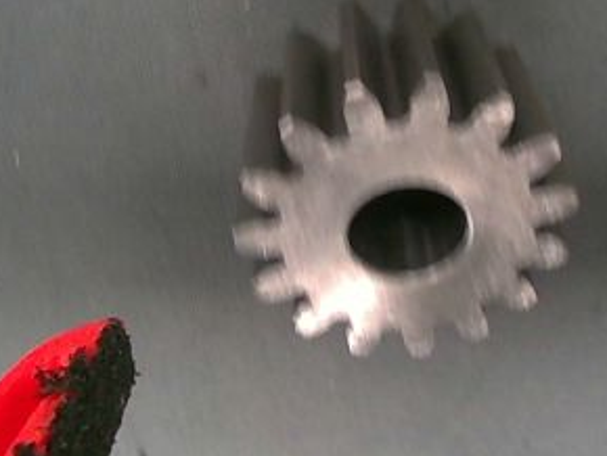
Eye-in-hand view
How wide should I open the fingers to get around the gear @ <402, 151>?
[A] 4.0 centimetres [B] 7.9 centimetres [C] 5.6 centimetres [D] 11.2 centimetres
A
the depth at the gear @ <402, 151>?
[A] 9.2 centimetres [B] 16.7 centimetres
A
